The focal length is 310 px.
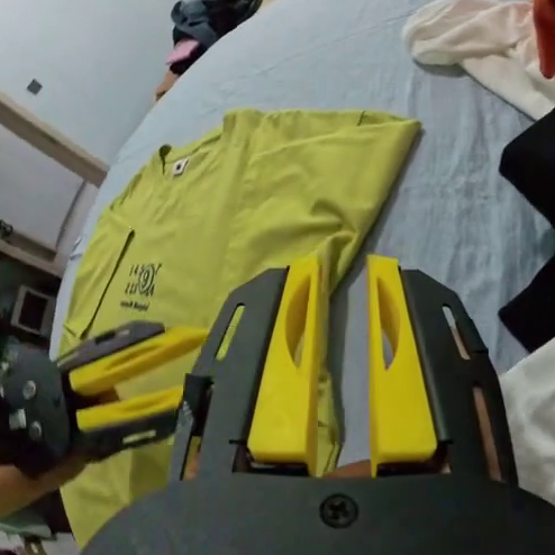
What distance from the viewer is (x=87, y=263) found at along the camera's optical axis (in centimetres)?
73.9

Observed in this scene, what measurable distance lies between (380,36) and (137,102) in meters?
3.495

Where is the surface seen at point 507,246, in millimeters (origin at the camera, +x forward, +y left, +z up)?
(193, -172, 24)

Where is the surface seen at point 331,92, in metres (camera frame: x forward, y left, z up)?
(0.393, -0.067, 0.261)

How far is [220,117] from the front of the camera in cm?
57.8

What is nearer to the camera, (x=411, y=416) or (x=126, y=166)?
(x=411, y=416)

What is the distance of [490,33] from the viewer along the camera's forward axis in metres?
0.219

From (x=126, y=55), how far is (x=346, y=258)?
12.826 ft

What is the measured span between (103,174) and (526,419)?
342.8 cm

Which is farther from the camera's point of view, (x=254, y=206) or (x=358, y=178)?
(x=254, y=206)

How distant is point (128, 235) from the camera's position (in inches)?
24.41

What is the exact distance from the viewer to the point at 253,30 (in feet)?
2.442

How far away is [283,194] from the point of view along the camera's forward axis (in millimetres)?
360

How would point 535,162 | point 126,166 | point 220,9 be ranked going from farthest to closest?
point 220,9 > point 126,166 > point 535,162

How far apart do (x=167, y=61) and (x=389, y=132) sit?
2737 mm

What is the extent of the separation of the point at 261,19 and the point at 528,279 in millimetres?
999

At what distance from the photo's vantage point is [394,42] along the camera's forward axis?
1.183 ft

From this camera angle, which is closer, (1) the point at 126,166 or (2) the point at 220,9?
(1) the point at 126,166

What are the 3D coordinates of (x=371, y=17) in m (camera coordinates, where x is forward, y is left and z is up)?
(0.425, -0.140, 0.463)

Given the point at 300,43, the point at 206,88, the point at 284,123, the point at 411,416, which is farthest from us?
the point at 206,88

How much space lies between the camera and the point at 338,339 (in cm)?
26.2

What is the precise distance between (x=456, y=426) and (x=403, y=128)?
302 mm

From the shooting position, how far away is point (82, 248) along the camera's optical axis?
852 millimetres
